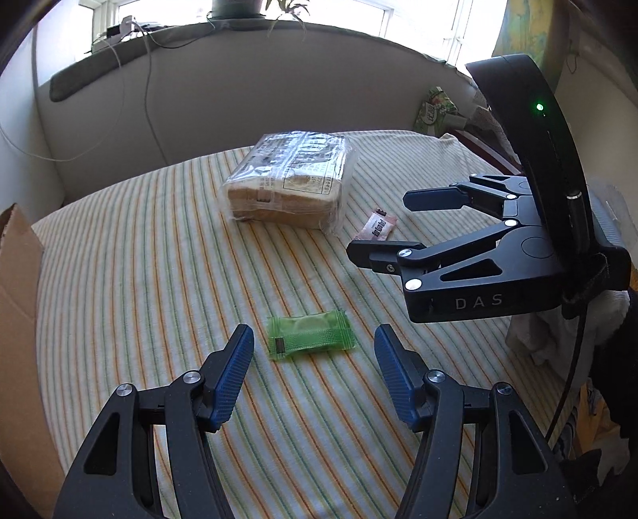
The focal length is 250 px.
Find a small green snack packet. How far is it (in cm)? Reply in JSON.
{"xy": [319, 332], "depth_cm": 13.1}
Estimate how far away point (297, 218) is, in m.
0.170
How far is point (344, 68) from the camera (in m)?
0.510
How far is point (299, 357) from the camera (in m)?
0.125
